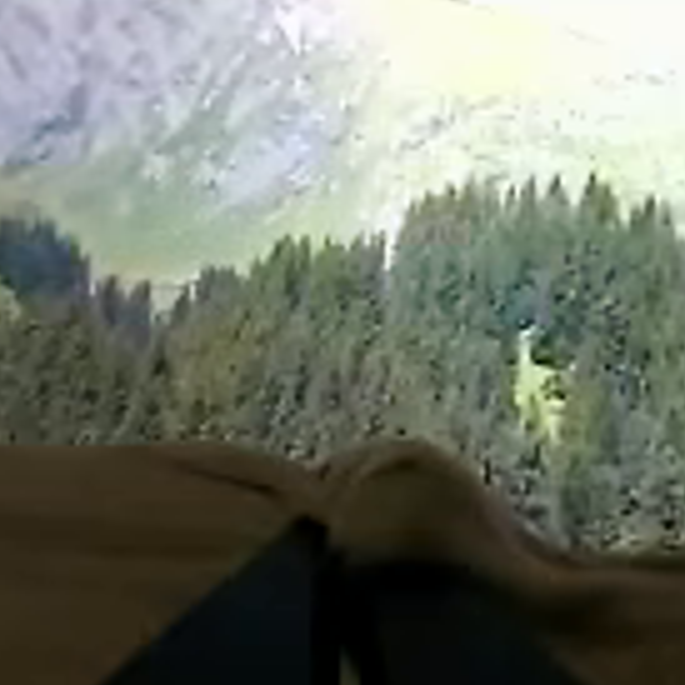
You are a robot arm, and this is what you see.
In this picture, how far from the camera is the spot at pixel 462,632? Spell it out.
Twelve centimetres.
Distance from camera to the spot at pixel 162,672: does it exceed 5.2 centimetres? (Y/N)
Y.
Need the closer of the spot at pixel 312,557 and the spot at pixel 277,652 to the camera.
The spot at pixel 277,652.
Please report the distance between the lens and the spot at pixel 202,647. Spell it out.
Twelve centimetres.
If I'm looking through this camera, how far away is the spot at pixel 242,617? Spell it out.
Twelve centimetres.
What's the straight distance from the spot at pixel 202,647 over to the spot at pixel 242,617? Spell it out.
One centimetre.
